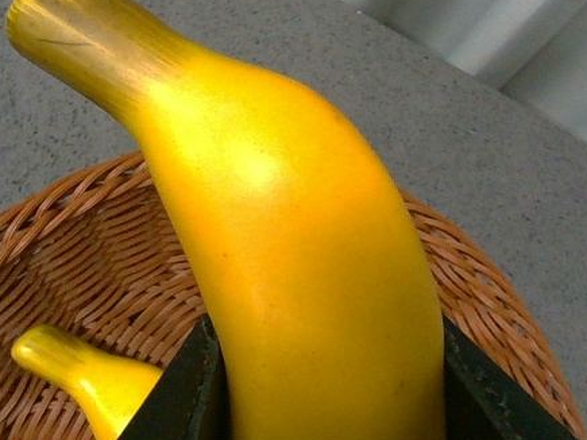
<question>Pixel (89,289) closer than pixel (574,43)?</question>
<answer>Yes</answer>
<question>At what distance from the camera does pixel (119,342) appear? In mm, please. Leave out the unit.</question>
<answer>228</answer>
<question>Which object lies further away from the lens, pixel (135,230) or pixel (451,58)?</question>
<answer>pixel (451,58)</answer>
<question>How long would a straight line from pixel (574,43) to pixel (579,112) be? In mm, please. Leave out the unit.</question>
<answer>59</answer>
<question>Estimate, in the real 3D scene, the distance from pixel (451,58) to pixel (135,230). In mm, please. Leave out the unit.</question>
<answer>309</answer>
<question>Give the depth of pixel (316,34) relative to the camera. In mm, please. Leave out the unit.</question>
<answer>378</answer>
